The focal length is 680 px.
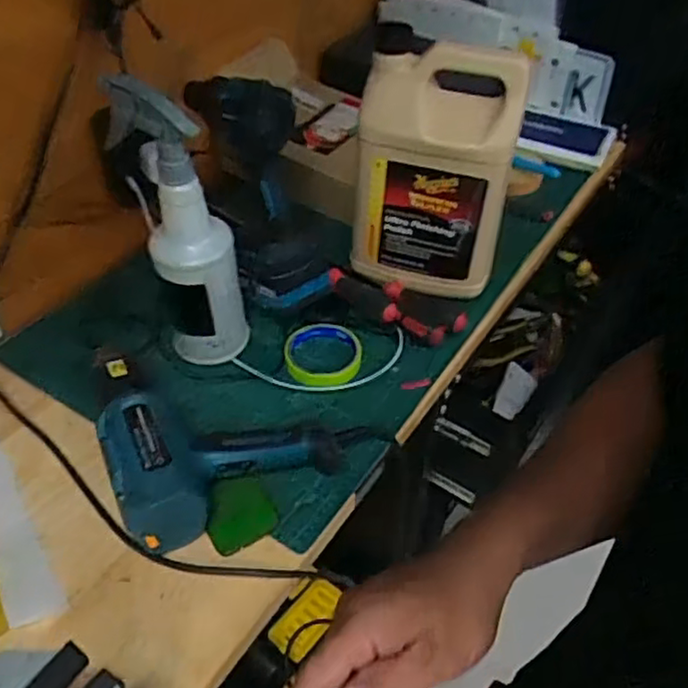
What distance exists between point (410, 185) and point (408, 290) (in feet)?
0.45

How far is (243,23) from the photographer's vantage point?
1.02m

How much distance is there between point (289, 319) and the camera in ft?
2.60

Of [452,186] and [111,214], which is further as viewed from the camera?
[111,214]

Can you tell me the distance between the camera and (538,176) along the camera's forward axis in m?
1.02

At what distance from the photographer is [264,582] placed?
0.59 meters

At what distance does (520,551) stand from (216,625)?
30.6cm

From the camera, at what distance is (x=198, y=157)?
2.916 feet

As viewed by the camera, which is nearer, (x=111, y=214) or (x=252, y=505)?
(x=252, y=505)

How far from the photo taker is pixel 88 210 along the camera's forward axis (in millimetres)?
862

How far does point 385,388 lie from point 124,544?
1.016 ft

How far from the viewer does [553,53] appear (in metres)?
1.09

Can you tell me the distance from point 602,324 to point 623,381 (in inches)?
28.90

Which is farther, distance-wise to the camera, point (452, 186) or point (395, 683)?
point (452, 186)

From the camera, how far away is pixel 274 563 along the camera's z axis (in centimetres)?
60.3

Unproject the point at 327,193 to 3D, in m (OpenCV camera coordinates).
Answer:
(-0.022, -0.208, 0.944)

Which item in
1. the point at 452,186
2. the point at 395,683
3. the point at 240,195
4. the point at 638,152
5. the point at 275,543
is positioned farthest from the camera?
the point at 638,152

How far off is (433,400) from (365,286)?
0.551 feet

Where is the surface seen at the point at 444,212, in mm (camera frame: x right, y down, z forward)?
(113, -146, 763)

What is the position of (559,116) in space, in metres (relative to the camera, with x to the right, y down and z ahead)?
(0.358, -0.378, 1.139)

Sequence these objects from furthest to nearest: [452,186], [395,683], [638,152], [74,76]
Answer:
[638,152], [74,76], [452,186], [395,683]

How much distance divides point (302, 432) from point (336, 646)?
0.35 meters

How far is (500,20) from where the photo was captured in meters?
1.08
